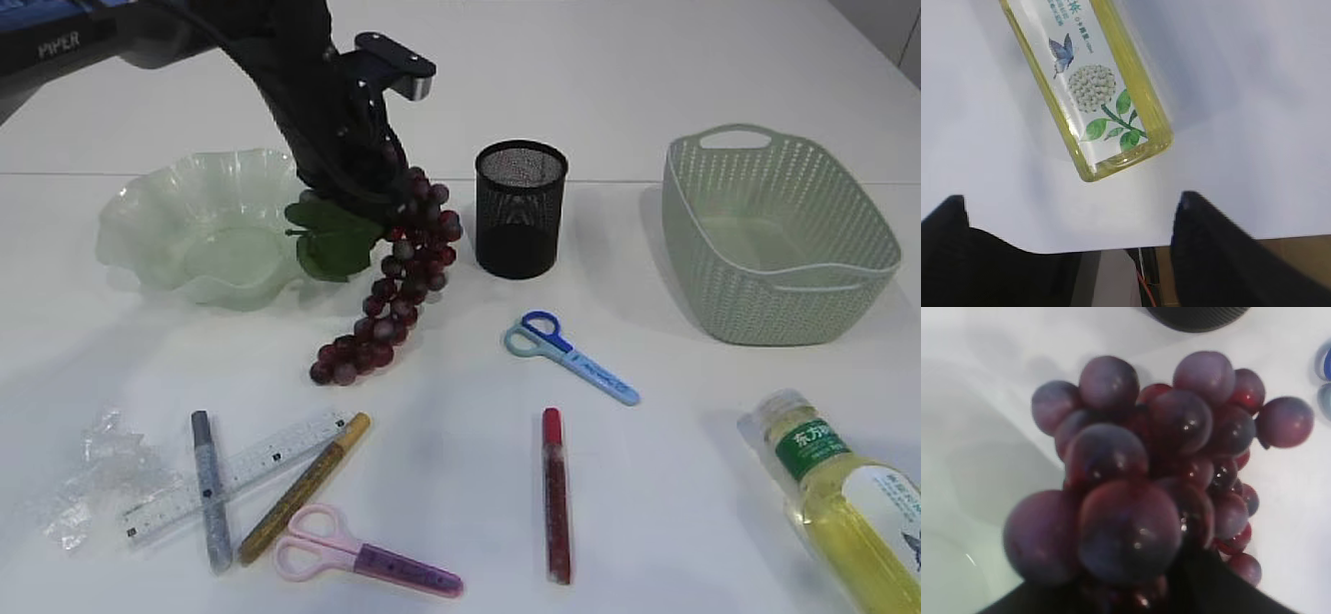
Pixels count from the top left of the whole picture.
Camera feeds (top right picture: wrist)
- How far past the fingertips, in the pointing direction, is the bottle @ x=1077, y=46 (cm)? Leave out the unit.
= 13.8
